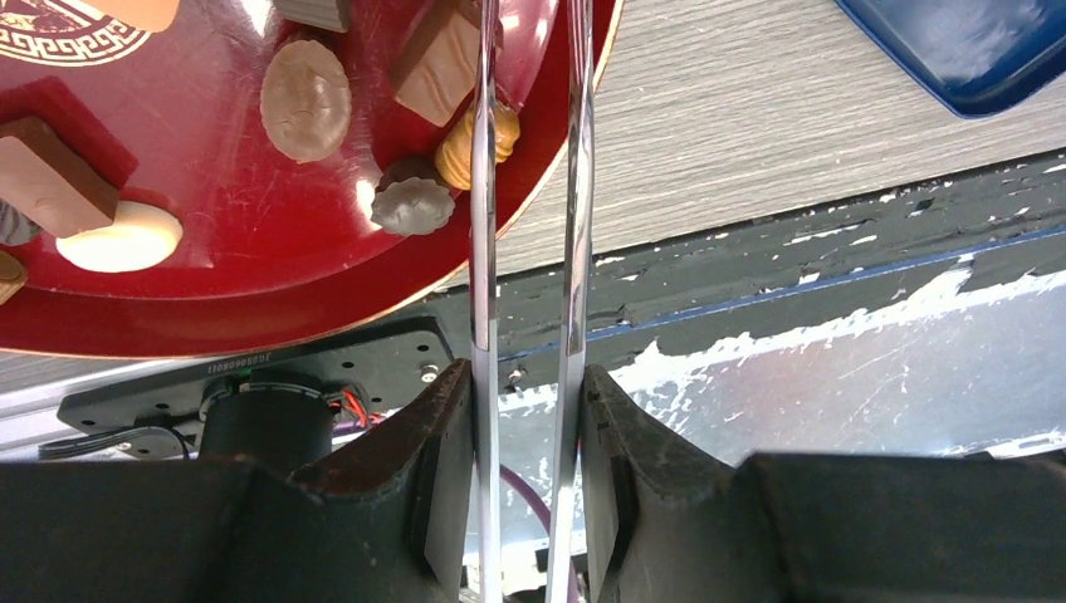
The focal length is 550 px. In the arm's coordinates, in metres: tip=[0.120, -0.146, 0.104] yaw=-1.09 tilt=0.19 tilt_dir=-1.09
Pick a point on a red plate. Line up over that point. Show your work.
Red plate: at (283, 270)
Where the gripper would land: (487, 199)
Offset right in the image ~ -0.087 m
Offset up in the image ~ -0.041 m
Image right, in the arm's axes = (cos(yaw), sin(yaw)) = (cos(-1.09), sin(-1.09)) = (0.462, -0.887)
Image up, in the arm's axes = (-sin(yaw), cos(yaw)) = (0.887, 0.462)
Move = offset right * image right + offset up * image up = -0.087 * (0.462, -0.887) + (-0.041) * (0.887, 0.462) = (-0.077, 0.058) m
Target = tip + move = (0.120, -0.146) + (-0.077, 0.058) = (0.043, -0.088) m
Distance to move = sqrt((-0.077)**2 + 0.058**2) = 0.096 m
Lined up before moving (within 0.02 m)? 0.096 >= 0.02, so no
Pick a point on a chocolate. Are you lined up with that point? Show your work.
Chocolate: at (53, 187)
Where the gripper would land: (487, 199)
Offset right in the image ~ -0.132 m
Offset up in the image ~ 0.024 m
Image right, in the arm's axes = (cos(yaw), sin(yaw)) = (cos(-1.09), sin(-1.09)) = (0.462, -0.887)
Image up, in the arm's axes = (-sin(yaw), cos(yaw)) = (0.887, 0.462)
Move = offset right * image right + offset up * image up = -0.132 * (0.462, -0.887) + 0.024 * (0.887, 0.462) = (-0.040, 0.128) m
Target = tip + move = (0.120, -0.146) + (-0.040, 0.128) = (0.080, -0.018) m
Distance to move = sqrt((-0.040)**2 + 0.128**2) = 0.134 m
Lined up (within 0.02 m)? 0.134 >= 0.02, so no
